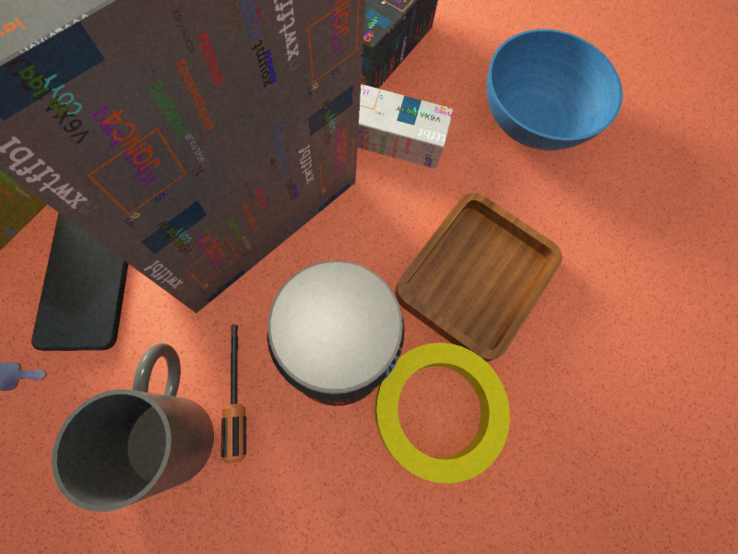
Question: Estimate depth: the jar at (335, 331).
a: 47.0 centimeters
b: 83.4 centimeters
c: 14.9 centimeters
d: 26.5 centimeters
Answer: d: 26.5 centimeters

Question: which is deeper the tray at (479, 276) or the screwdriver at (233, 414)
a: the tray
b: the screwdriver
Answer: a: the tray

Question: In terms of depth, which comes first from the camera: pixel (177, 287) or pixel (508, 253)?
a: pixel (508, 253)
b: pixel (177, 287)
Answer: b: pixel (177, 287)

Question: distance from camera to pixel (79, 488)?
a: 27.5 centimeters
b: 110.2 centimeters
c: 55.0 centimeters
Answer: a: 27.5 centimeters

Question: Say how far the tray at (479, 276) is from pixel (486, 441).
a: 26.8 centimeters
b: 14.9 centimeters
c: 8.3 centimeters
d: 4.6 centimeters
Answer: b: 14.9 centimeters

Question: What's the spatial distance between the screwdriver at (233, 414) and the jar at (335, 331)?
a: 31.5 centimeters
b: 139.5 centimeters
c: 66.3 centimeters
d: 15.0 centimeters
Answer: d: 15.0 centimeters

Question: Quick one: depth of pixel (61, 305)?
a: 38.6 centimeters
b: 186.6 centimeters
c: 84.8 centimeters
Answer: a: 38.6 centimeters

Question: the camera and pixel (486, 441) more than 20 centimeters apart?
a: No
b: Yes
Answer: b: Yes

